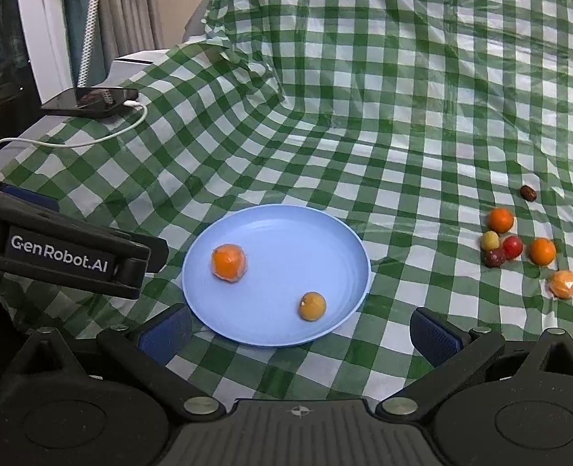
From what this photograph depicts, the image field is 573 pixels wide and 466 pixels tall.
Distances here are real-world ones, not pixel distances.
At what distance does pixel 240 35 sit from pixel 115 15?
0.431 m

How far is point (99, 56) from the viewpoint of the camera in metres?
0.734

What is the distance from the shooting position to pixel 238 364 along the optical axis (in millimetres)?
289

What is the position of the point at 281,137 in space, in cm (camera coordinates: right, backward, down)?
(-1.0, -59.7, -17.3)

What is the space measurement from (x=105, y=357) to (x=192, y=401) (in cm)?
3.5

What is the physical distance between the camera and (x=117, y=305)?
0.316 m

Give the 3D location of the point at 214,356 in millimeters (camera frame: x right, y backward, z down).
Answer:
(-69, -296, 116)

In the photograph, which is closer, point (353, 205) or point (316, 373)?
point (316, 373)

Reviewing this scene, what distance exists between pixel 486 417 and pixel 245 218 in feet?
1.253

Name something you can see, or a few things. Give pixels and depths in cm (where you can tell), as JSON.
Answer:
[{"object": "small dark brown fruit", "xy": [528, 193], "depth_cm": 43.0}, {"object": "pale yellow fruit", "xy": [490, 239], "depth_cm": 36.5}, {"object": "film-wrapped orange fruit", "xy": [563, 284]}]

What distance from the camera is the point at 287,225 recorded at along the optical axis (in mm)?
417

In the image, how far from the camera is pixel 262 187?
1.620ft

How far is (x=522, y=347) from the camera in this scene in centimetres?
7.4

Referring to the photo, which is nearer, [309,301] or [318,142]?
[309,301]

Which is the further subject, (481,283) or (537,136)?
(537,136)

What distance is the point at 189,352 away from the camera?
0.300m

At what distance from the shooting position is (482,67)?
49.2cm

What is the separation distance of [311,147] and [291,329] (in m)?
0.354
